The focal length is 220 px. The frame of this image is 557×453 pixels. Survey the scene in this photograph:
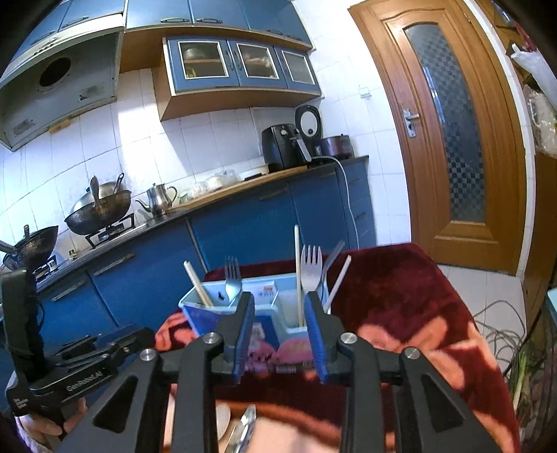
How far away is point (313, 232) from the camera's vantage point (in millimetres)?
1059

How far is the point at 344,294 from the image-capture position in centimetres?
36.1

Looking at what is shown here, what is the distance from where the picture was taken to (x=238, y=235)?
0.788m

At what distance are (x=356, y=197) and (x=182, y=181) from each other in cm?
105.3

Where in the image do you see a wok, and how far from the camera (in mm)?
[100, 209], 547 mm

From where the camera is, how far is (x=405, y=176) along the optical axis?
1187 mm

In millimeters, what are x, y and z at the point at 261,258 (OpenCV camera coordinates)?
(-70, 128, 858)

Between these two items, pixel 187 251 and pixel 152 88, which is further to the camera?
pixel 152 88

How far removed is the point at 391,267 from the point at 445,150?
1066 mm

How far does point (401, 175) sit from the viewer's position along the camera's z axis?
1.227m

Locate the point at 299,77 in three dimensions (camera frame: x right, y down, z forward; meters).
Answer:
(0.146, -1.035, 1.235)

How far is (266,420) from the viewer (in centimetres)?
16.4

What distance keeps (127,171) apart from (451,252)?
1969 mm

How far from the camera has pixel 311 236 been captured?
104.7 centimetres

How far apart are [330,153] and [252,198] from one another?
0.742 meters

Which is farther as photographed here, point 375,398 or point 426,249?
point 426,249

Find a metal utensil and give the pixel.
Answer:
(243, 431)

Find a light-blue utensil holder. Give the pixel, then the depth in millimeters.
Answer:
[195,315], 234 millimeters

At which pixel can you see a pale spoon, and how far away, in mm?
(223,421), 160 mm

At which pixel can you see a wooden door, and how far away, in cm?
[450, 139], 87.5 cm

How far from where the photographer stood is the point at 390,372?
60mm

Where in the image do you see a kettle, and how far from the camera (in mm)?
(160,197), 941 mm
